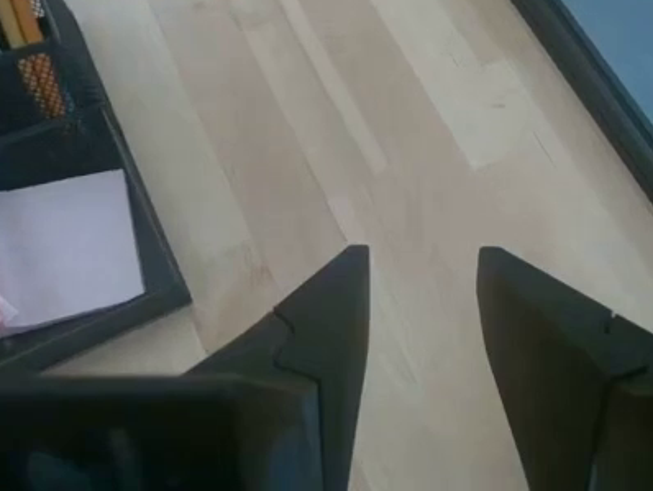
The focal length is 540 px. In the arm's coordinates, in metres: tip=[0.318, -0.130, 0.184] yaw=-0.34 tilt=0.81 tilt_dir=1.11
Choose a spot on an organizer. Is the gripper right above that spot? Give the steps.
Organizer: pixel (48, 140)
Where the gripper would land: (350, 383)
Gap right in the picture ≈ -0.155 m
Gap up in the picture ≈ 0.106 m
Picture right, in the arm's axes = (cos(yaw), sin(yaw)) = (cos(-0.34), sin(-0.34)) = (0.943, -0.333)
Picture up, in the arm's axes = (-sin(yaw), cos(yaw)) = (0.333, 0.943)
Move = gap right × picture right + gap up × picture up = -0.155 × (0.943, -0.333) + 0.106 × (0.333, 0.943) = (-0.111, 0.152) m
Target = tip + move = (0.318, -0.130) + (-0.111, 0.152) = (0.207, 0.022) m
Distance to move = √((-0.111)² + 0.152²) = 0.188 m
Lined up (within 0.02 m)? 0.188 ≥ 0.02, so no
